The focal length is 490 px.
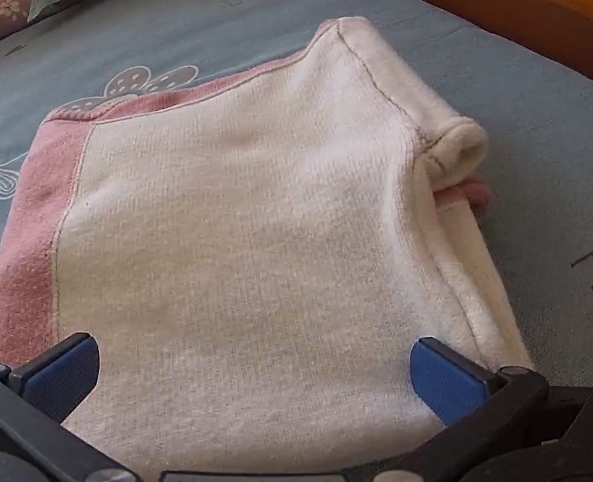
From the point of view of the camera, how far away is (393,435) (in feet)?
0.41

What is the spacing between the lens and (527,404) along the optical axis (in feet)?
0.26

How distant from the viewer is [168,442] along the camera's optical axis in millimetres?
142

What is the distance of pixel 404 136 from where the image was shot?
18.3 cm

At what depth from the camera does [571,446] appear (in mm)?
62

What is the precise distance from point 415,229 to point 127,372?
11.1 cm

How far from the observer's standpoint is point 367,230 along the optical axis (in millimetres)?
174

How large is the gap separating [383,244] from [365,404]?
0.184ft

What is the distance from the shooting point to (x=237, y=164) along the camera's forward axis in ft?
0.72

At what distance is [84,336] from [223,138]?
0.472 feet

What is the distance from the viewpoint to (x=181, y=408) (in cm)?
15.0

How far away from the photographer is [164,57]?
1.475 ft

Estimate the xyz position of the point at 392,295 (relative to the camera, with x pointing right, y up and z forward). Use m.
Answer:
(0.031, -0.018, 0.157)

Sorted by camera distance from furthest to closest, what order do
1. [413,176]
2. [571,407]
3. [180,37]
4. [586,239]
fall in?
[180,37], [586,239], [413,176], [571,407]

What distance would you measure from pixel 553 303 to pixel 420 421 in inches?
3.80

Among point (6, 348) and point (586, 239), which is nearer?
point (6, 348)

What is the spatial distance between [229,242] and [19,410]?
0.406ft

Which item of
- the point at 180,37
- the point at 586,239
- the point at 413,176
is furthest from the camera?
the point at 180,37

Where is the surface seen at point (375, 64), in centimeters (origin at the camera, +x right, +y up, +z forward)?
(4.0, 8.7, 23.0)

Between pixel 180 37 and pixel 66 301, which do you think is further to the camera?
pixel 180 37

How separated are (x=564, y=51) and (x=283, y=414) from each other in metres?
0.31

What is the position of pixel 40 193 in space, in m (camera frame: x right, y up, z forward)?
(-0.139, 0.025, 0.240)

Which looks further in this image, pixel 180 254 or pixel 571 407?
pixel 180 254
